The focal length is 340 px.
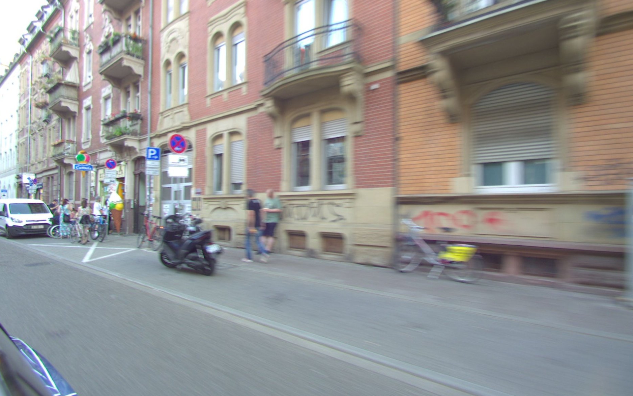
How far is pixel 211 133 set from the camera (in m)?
12.0

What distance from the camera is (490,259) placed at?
6.36 metres

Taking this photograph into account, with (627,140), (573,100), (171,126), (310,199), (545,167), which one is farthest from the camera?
(171,126)

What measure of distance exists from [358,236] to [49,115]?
2802 cm

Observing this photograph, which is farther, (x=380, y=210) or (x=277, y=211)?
(x=277, y=211)

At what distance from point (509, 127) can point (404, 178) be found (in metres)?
2.12

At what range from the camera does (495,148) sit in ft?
21.0

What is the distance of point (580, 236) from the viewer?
213 inches

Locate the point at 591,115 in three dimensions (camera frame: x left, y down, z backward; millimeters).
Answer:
(-4334, -1259, -5399)

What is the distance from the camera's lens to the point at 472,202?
640 cm

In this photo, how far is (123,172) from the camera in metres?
16.7

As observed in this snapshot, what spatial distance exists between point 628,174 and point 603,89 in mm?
1324

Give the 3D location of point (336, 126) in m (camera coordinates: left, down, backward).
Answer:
(-0.51, -1.78, -8.65)

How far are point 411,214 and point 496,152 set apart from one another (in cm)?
196

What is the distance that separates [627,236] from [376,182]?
424cm

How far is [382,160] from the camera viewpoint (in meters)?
7.62

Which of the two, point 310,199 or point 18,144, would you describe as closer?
point 310,199

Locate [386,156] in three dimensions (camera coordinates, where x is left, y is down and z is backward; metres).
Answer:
(-1.56, -0.90, -7.54)

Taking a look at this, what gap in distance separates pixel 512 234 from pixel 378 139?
128 inches

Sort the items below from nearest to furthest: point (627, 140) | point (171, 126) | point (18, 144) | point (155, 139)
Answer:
1. point (627, 140)
2. point (171, 126)
3. point (155, 139)
4. point (18, 144)

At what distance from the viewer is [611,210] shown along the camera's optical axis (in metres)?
5.22

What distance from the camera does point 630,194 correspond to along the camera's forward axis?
5021 mm

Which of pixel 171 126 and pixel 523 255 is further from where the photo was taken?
pixel 171 126
